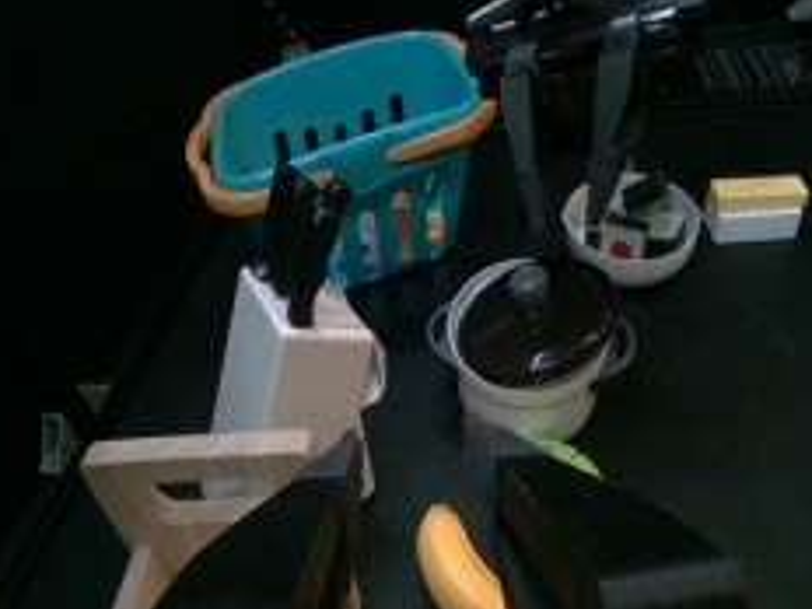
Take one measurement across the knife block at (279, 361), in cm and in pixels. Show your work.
Real size: about 9.8 cm
Endpoints: (224, 350), (381, 382)
Apparent size = sqrt((381 - 224)^2 + (382 - 350)^2) = 160 px
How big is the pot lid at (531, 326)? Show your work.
Real size: about 9.6 cm
Endpoints: (472, 366), (606, 276)
Apparent size = sqrt((606 - 472)^2 + (366 - 276)^2) = 161 px
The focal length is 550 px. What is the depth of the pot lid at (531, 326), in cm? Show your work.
Distance from the camera = focal length * real size / apparent size = 550 * 9.6 / 161 = 32.8 cm
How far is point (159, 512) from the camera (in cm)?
28.3
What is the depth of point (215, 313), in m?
0.502
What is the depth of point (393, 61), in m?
0.538
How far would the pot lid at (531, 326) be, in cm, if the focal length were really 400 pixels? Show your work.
Distance from the camera = focal length * real size / apparent size = 400 * 9.6 / 161 = 23.9 cm
